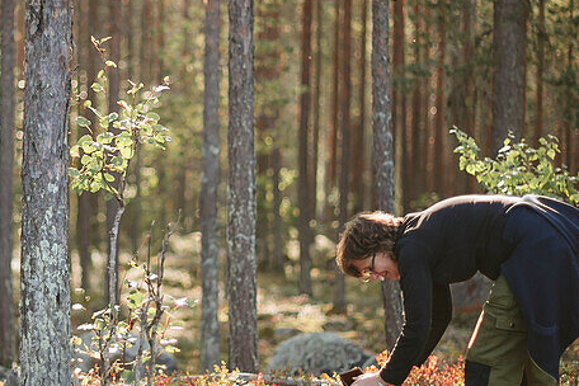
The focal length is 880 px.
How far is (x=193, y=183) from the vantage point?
123ft

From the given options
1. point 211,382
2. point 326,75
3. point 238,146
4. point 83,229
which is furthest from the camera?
point 326,75

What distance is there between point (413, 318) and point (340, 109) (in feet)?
64.4

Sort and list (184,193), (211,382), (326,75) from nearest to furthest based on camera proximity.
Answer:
(211,382) → (184,193) → (326,75)

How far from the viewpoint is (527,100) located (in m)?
28.7

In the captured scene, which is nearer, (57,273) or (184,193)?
(57,273)

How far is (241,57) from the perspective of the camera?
10.9 meters

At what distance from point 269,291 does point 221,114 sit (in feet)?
24.5

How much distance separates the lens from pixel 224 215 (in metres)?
34.0

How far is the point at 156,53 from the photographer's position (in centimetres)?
2991

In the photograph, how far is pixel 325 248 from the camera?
33695 mm

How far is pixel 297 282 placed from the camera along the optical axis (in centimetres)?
2781

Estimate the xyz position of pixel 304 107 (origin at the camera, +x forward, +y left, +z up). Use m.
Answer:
(21.88, -0.33, 2.12)

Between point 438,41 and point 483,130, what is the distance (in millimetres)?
3326

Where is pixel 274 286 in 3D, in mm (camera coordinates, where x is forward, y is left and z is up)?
(26667, 489, -2769)

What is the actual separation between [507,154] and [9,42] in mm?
8918

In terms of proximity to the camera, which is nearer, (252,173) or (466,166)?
(466,166)

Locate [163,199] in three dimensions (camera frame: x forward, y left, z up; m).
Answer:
(34.43, 5.00, -0.29)

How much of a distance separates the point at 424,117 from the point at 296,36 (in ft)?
26.1

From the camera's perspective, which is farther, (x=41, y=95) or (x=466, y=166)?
(x=466, y=166)

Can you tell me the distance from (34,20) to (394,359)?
335 centimetres

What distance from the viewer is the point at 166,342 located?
5.46 meters

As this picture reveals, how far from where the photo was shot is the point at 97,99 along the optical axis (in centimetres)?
3110
